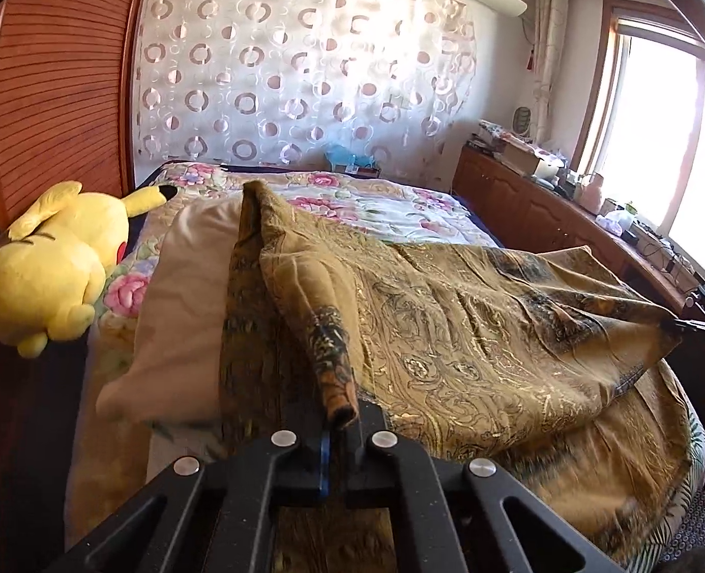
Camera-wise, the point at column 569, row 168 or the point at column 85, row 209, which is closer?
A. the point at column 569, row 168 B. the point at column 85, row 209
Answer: B.
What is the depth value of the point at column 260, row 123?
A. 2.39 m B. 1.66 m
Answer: B.
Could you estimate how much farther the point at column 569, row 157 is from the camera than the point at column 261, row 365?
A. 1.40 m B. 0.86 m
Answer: A.
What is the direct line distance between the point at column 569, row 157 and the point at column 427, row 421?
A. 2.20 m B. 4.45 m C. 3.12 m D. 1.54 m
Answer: A.
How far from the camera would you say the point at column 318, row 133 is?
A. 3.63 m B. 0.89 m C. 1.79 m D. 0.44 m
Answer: C.
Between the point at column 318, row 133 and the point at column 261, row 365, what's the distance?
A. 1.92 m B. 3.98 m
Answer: A.
